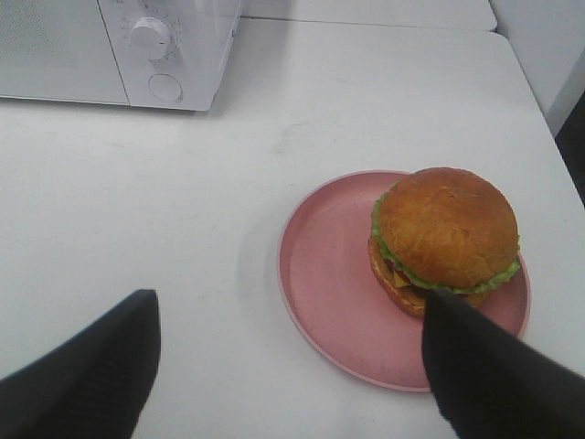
the burger left or right of hand = right
finger-to-pink plate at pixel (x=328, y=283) gap = 11 in
distance camera to the burger = 13 in
